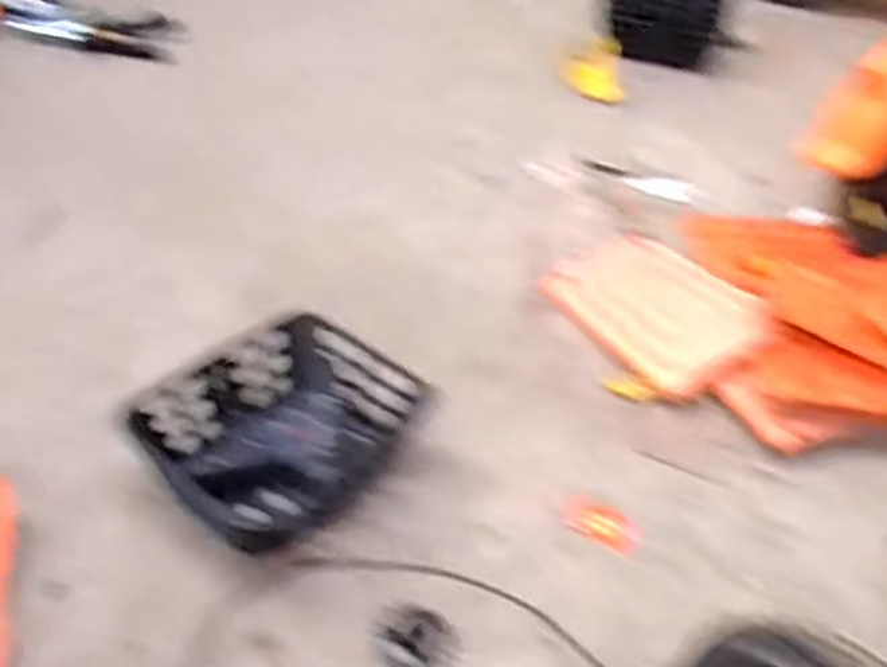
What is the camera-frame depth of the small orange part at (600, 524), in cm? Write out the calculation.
Edges: (565, 506), (637, 540)
Real span across the line of sight ≈ 10.2 cm
Span in the image = √((637 - 565)² + (540 - 506)²) = 80 px
Focal length ≈ 920 px
Depth = focal length × real span / span in the image = 920 × 10.2 / 80 = 117.3 cm
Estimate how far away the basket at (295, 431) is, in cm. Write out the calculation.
Edges: (177, 497), (384, 354)
Real span across the line of sight ≈ 31.9 cm
Span in the image = √((384 - 177)² + (497 - 354)²) = 252 px
Depth = focal length × real span / span in the image = 920 × 31.9 / 252 = 116.5 cm
